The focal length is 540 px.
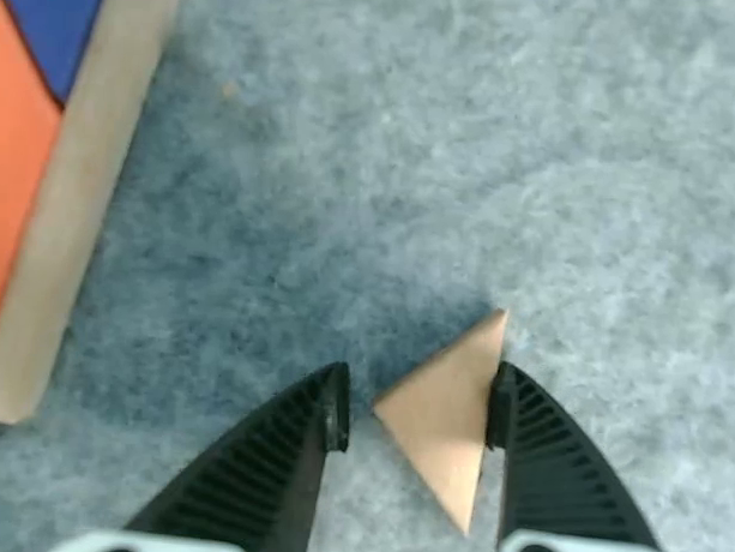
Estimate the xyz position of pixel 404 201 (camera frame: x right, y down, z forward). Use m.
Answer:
(0.008, -0.016, 0.115)

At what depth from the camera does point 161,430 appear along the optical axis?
116 mm

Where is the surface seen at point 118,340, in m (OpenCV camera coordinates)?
(-0.052, 0.013, 0.115)

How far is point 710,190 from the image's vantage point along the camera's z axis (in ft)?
0.39

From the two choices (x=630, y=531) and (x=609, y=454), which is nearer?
(x=630, y=531)

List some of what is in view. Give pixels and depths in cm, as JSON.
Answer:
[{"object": "small tan triangle", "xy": [444, 412], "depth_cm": 11.1}]

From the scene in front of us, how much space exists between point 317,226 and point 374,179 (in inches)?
0.62

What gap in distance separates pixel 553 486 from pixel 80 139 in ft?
0.35

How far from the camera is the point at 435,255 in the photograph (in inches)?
4.57

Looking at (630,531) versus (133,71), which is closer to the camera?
(630,531)

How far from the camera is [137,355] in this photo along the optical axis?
0.12 meters

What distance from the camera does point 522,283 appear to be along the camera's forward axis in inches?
4.60

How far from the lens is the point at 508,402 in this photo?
0.343 ft

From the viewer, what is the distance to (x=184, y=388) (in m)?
0.12

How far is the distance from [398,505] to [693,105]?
10.9cm

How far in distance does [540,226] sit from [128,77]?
90mm

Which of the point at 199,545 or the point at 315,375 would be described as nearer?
the point at 199,545

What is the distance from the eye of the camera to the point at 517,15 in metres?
0.11
